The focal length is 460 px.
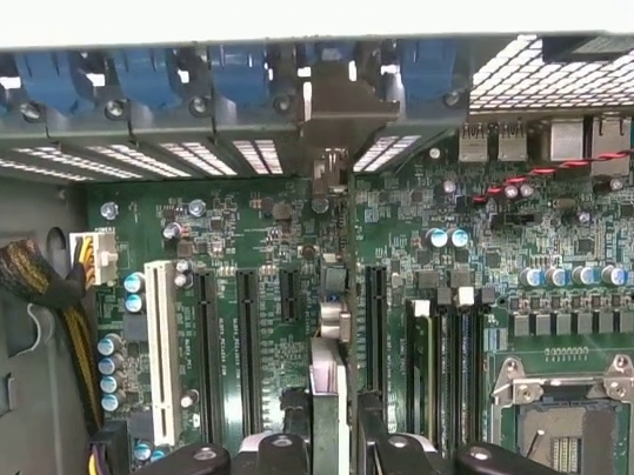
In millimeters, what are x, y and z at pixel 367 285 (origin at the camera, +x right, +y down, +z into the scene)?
(24, 23, 220)

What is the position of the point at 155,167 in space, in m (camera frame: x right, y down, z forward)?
(-0.061, -0.026, 0.175)

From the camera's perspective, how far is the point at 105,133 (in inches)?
4.41

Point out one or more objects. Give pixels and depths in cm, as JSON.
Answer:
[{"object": "gpu", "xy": [331, 425], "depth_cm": 13.2}]

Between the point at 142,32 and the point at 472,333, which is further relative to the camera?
the point at 472,333

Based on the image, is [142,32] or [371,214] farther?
[371,214]

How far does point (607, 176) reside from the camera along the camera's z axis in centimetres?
21.5

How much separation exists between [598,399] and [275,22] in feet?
0.79

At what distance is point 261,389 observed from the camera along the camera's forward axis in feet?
0.73

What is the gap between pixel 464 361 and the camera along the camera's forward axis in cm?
22.3

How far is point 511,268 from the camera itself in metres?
0.23

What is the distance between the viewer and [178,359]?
0.713 feet

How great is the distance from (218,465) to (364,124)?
8.6 cm

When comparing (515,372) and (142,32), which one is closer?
(142,32)

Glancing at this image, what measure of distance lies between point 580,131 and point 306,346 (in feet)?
0.50

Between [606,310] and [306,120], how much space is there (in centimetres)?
19.4

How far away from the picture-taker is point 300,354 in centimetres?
22.2

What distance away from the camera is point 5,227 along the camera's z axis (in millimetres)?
166
